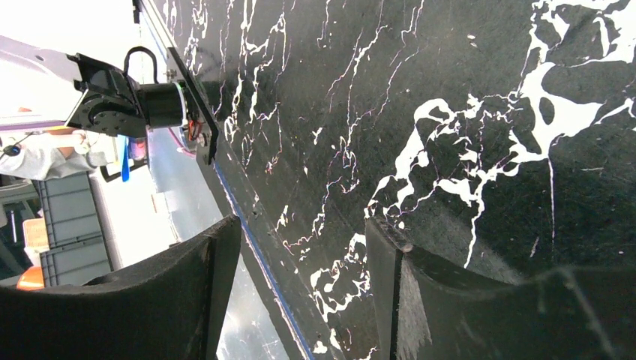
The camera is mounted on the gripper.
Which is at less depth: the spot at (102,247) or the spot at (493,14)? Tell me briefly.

That would be the spot at (493,14).

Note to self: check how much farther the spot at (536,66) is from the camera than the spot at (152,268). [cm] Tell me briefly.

The spot at (536,66) is 3.4 cm farther back.

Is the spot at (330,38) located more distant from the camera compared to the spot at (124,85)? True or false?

False

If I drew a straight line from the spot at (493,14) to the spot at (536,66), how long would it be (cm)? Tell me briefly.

It's about 2.7 cm.

